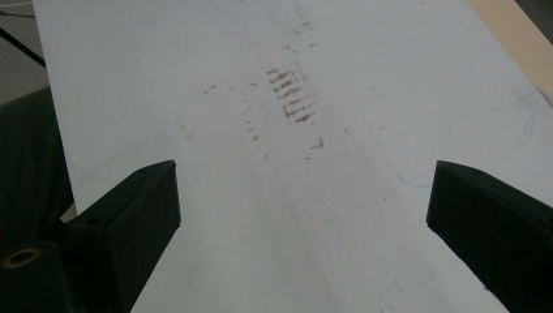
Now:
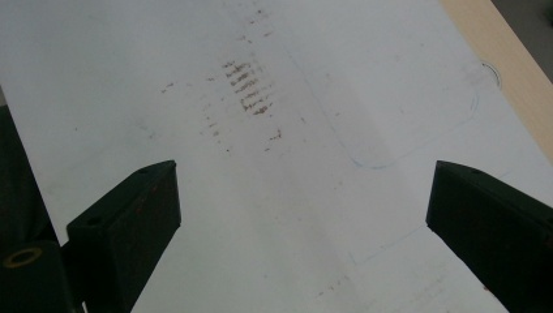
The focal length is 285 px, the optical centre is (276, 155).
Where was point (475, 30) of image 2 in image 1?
[525, 55]
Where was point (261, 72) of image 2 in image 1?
[305, 81]
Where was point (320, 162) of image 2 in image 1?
[363, 175]
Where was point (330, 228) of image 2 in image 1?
[373, 248]
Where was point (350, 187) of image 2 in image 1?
[395, 204]
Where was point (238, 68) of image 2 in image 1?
[281, 75]
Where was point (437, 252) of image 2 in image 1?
hidden
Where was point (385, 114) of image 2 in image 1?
[432, 131]
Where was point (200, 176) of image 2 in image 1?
[235, 181]
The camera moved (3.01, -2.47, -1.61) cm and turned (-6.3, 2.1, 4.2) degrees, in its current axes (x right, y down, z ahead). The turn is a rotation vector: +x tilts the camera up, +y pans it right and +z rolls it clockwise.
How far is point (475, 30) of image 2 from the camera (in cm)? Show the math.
In image 1: (525, 55)
Lens distortion: small
Without the rotation = (525, 55) rotated by (6.3, -2.1, -4.2) degrees = (510, 4)
Shift in x = 510 - 475 = 35 px
Pixels from centre = 510 - 276 = 234 px
Depth = (focal length * move right - pixels from centre * move ahead) / shift = (285 * 3.01 - 234 * (-1.61)) / 35 = (857.85 - (-376.74)) / 35 = 1234.59 / 35 = 35.3 cm
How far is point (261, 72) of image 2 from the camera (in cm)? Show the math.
In image 1: (305, 81)
Lens distortion: small
Without the rotation = (305, 81) rotated by (6.3, -2.1, -4.2) degrees = (288, 45)
Shift in x = 288 - 261 = 27 px
Pixels from centre = 288 - 276 = 12 px
Depth = (focal length * move right - pixels from centre * move ahead) / shift = (285 * 3.01 - 12 * (-1.61)) / 27 = (857.85 - (-19.32)) / 27 = 877.17 / 27 = 32.5 cm
